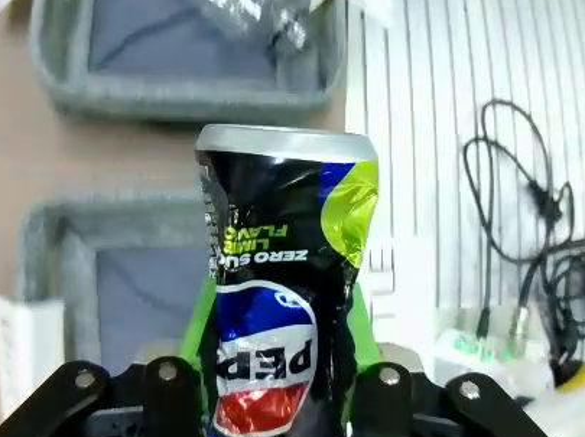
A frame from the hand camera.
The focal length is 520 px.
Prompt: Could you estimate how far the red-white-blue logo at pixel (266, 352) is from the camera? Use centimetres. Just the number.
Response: 12.9

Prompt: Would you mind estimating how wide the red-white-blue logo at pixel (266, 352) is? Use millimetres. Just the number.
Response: 26

